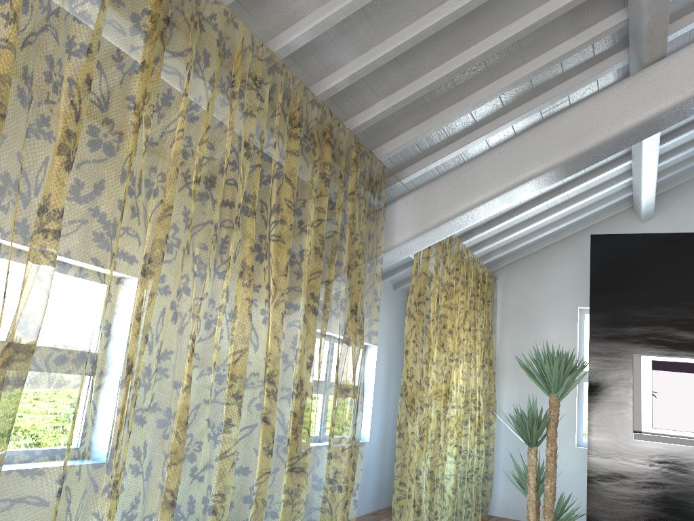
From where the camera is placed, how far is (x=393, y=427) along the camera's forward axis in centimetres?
643

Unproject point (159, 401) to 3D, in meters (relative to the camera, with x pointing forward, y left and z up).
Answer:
(6.79, 2.12, -1.60)

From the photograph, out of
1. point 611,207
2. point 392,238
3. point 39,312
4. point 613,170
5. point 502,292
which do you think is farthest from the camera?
point 39,312

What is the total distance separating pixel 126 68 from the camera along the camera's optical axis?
7051 millimetres

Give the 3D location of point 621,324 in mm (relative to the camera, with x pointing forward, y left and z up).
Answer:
(4749, -2171, -506)

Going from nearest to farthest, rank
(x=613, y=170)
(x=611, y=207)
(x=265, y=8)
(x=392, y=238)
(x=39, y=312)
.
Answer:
1. (x=265, y=8)
2. (x=392, y=238)
3. (x=613, y=170)
4. (x=611, y=207)
5. (x=39, y=312)

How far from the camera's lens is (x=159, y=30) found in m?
11.7

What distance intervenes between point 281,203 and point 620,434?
23.9 ft

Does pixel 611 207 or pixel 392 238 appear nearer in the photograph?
pixel 392 238

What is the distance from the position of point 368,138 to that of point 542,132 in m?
1.08

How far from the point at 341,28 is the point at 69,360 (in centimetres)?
518

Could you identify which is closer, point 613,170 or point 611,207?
point 613,170

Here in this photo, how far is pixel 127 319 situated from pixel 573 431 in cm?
503

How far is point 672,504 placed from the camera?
4.33m

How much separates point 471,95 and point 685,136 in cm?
280

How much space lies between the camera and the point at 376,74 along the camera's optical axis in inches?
129

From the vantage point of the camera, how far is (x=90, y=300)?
6.72 metres

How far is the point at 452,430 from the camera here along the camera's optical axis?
15.4 meters

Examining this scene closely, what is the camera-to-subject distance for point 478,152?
4428mm

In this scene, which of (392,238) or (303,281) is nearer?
(392,238)

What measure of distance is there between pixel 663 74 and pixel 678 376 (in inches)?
88.7

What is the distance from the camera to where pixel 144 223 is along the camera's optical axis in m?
7.27

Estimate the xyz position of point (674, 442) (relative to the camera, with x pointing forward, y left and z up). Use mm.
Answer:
(4390, -2389, -1329)
